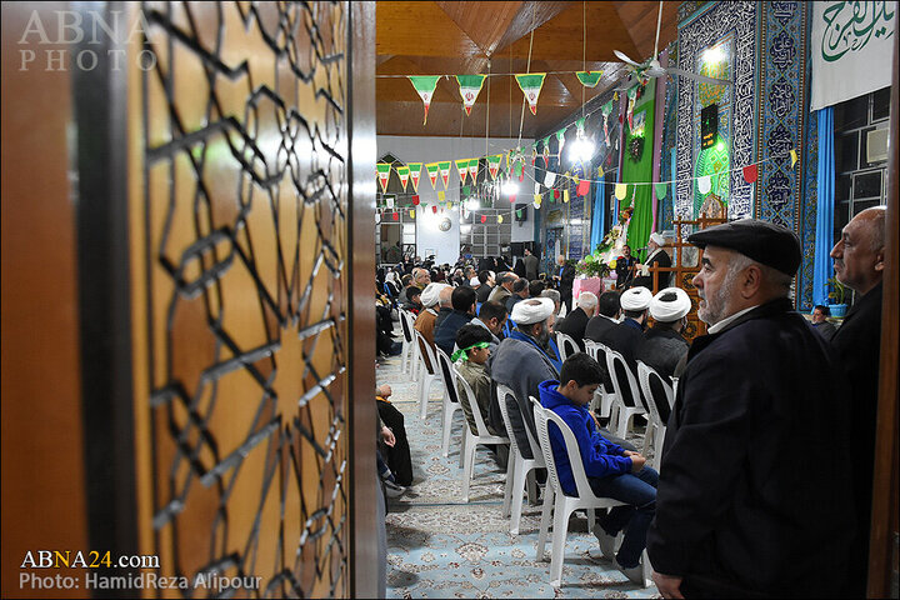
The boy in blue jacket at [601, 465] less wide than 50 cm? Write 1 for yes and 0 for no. 1
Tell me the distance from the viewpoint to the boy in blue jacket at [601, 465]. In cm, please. The camera is 374.3 cm from the boy in blue jacket at [601, 465].
